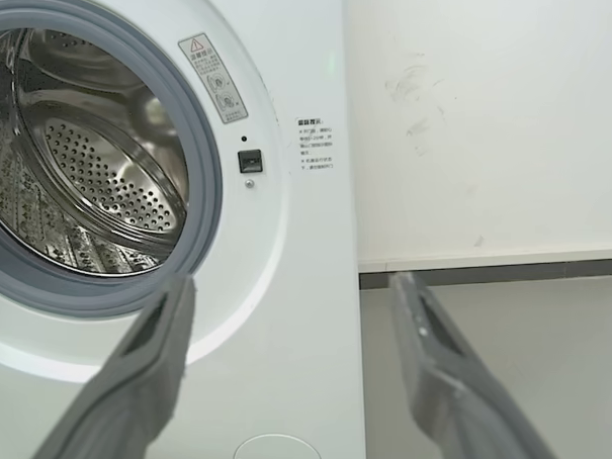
How far is the surface at (492, 66) from the surface at (241, 43)? [centimeters] Use a full sentence.
=> The 3D distance between the surface at (492, 66) and the surface at (241, 43) comes to 71 centimeters.
Between the surface at (593, 133) and the surface at (306, 54), how far is it? [centimeters] Use a full sentence.
=> In the real scene, the surface at (306, 54) and the surface at (593, 133) are separated by 83 centimeters, point to point.
What is the Euclidean distance between the surface at (67, 235) and the surface at (538, 301)? [centimeters] Use a full sentence.
=> Between the surface at (67, 235) and the surface at (538, 301), the distance is 95 centimeters.
Can you tell me which is farther away, the surface at (593, 133) or the surface at (221, 242)? Use a full sentence.
=> Ranking the surface at (593, 133) and the surface at (221, 242) by depth, the farther comes out as the surface at (593, 133).
What distance is the surface at (67, 235) from the camera at? [centimeters] Use a full sentence.
=> The surface at (67, 235) is at a depth of 85 centimeters.
Give me the depth of the surface at (538, 301). [centimeters] Use a full sentence.
=> By my estimate, the surface at (538, 301) is 108 centimeters from the camera.
Looking from the camera, how much further away is the surface at (492, 66) than the surface at (241, 43)? [centimeters] Use a full sentence.
=> The depth of the surface at (492, 66) exceeds that of the surface at (241, 43) by 56 centimeters.
Range to the surface at (306, 54)? [centimeters] Use a full sentence.
=> Looking through the camera, the surface at (306, 54) is about 43 centimeters away.
